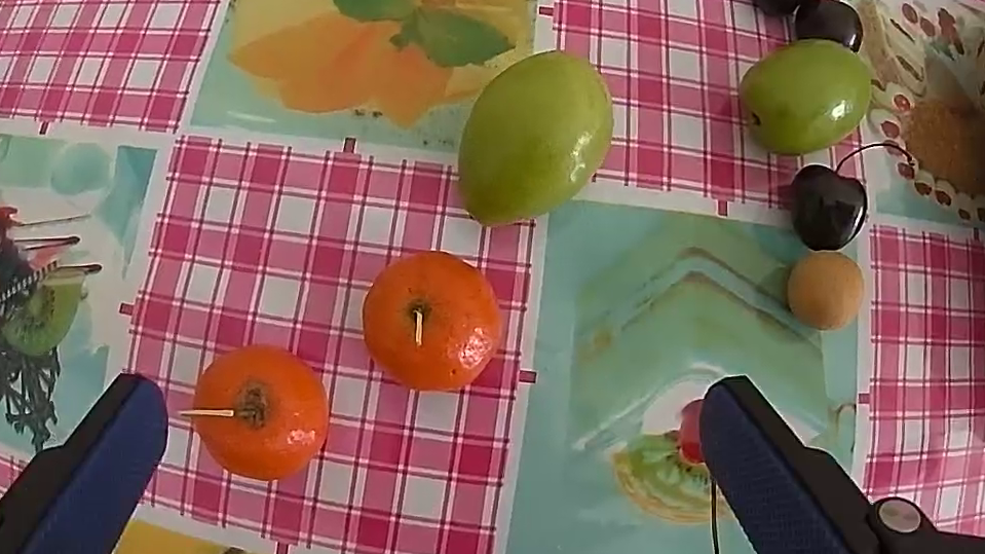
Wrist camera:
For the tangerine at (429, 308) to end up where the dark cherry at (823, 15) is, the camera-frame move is 14.5 cm to the right, 9.5 cm up and 3.5 cm forward.
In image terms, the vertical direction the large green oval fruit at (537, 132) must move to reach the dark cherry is up.
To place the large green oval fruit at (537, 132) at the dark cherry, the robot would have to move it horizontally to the right in the image.
